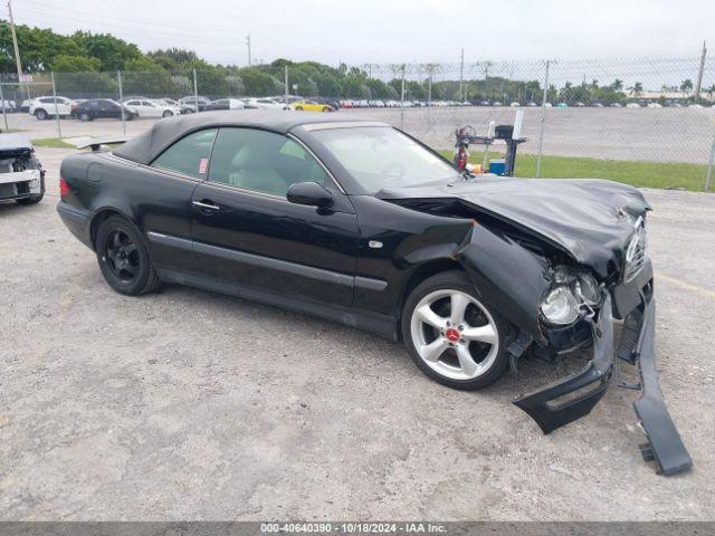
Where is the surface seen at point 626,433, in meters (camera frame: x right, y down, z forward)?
(1.35, 0.83, 3.01)

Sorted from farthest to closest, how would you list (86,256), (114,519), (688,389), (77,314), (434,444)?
(86,256)
(77,314)
(688,389)
(434,444)
(114,519)

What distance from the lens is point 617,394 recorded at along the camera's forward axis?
3.39 metres

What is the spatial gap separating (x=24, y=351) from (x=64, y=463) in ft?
4.93

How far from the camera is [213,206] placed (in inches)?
167

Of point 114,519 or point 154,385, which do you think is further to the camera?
point 154,385

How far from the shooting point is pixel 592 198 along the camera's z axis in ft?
12.9

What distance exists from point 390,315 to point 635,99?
1431 centimetres

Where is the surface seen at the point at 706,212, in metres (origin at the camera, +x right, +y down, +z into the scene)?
(4.97, -0.79, 8.53)

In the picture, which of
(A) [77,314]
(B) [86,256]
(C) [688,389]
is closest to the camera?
(C) [688,389]

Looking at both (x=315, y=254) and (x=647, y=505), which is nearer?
(x=647, y=505)

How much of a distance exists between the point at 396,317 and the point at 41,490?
2.02 metres

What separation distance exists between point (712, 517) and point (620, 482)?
1.17 ft

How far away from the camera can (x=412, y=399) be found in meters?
3.35

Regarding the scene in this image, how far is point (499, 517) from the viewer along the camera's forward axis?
245cm

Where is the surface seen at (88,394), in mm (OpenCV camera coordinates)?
(-1521, 718, 3395)

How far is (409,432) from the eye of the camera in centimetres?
304

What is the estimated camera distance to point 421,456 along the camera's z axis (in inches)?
112

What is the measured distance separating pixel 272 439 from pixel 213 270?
5.75 ft

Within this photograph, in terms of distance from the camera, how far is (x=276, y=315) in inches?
180

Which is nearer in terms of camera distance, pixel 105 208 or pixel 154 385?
pixel 154 385

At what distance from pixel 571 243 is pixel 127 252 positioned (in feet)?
11.6

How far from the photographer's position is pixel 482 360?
135 inches
